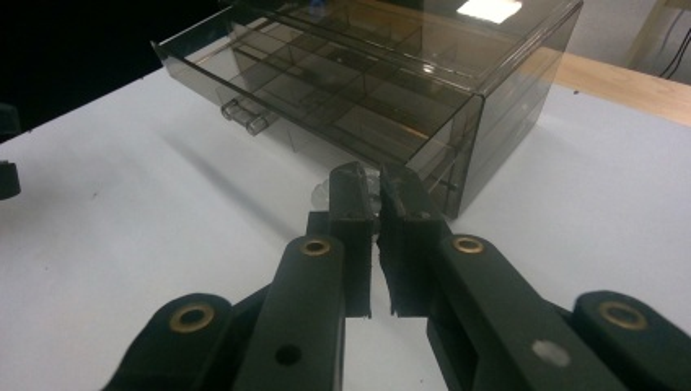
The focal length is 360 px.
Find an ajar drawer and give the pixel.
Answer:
(269,98)

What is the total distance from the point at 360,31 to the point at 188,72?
0.17 metres

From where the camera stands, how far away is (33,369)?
0.21 metres

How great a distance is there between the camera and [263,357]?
49 millimetres

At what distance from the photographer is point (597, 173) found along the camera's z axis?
267 mm

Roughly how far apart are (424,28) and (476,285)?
28.7 centimetres

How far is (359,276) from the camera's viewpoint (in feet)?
0.27

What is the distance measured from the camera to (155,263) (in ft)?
0.83

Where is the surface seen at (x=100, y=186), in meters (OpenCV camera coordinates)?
(-0.216, -0.008, 0.310)

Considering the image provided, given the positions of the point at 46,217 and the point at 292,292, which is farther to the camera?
the point at 46,217

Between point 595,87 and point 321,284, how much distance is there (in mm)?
422

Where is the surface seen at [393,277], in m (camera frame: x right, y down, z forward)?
(0.012, 0.020, 0.084)

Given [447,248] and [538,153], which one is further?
[538,153]

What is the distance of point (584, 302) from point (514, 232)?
0.20 metres

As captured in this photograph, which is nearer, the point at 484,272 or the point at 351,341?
the point at 484,272

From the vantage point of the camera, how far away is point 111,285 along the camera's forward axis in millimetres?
244

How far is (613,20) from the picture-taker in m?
1.69

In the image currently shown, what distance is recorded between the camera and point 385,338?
0.20m
